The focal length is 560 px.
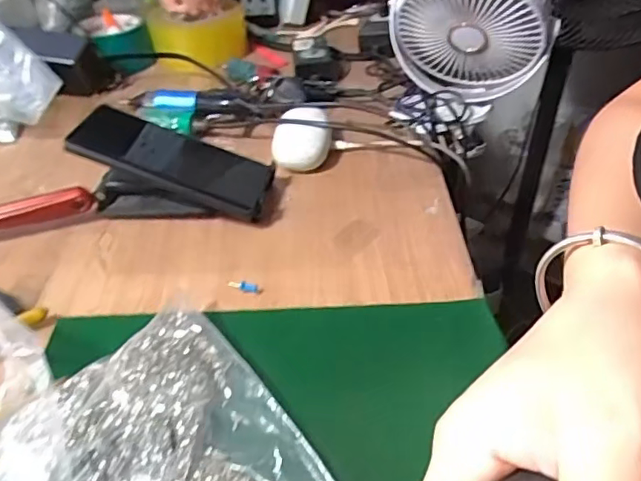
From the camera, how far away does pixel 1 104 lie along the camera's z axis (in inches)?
23.60

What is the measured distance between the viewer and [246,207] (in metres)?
0.468

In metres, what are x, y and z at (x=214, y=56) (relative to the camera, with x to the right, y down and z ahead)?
(-0.145, -0.250, 0.764)

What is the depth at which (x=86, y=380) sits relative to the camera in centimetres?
33.7

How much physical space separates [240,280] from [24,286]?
0.176 m

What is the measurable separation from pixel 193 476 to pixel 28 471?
3.26 inches

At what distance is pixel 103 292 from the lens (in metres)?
0.436

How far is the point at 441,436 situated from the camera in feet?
0.554

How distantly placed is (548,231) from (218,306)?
46.27 inches

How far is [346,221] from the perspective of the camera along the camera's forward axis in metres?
0.479

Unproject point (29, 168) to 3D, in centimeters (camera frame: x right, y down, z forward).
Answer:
(-29.9, -7.4, 57.9)

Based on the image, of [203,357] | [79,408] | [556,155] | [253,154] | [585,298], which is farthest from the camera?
[556,155]

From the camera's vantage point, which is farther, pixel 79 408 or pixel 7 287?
pixel 7 287

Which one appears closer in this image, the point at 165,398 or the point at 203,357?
the point at 165,398

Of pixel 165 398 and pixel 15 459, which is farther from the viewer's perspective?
pixel 165 398

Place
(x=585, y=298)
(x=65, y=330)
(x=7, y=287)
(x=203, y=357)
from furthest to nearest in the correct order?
(x=7, y=287) → (x=65, y=330) → (x=203, y=357) → (x=585, y=298)

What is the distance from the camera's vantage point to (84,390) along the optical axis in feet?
1.080

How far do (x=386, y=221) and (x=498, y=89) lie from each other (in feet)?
0.742

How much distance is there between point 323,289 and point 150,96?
13.72 inches

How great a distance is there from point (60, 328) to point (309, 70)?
407 mm

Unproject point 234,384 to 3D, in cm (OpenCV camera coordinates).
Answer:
(-5.3, 9.0, 35.0)

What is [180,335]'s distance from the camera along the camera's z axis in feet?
1.236

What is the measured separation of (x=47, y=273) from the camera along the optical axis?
0.450m
